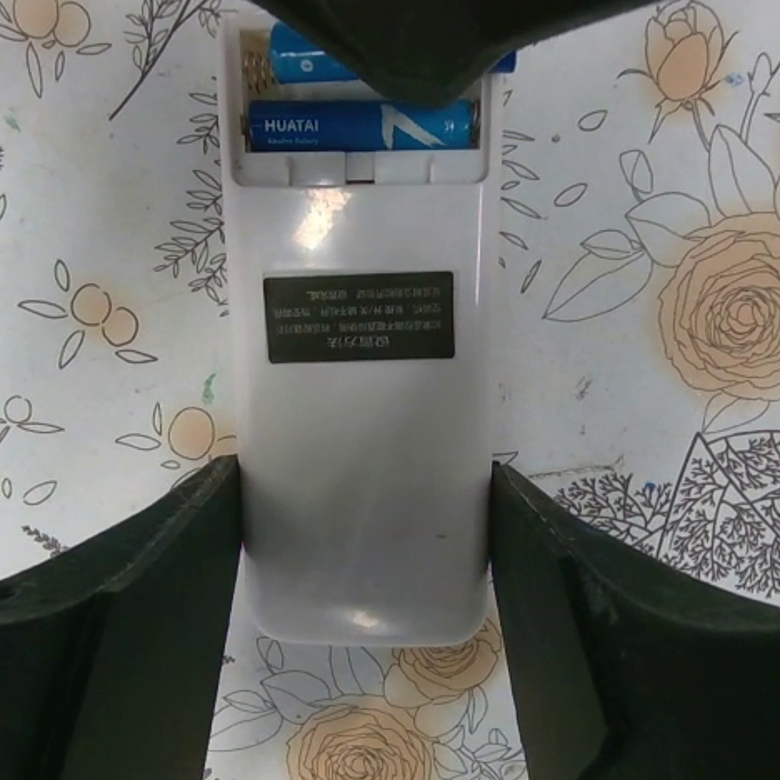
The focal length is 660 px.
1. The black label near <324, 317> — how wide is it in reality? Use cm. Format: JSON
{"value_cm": 1.6}
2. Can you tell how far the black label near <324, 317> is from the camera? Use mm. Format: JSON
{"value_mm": 128}
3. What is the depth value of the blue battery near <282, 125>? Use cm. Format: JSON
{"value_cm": 12.3}
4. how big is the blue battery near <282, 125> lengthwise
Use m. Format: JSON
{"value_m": 0.043}
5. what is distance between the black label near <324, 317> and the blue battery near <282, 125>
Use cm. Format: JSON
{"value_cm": 3.7}
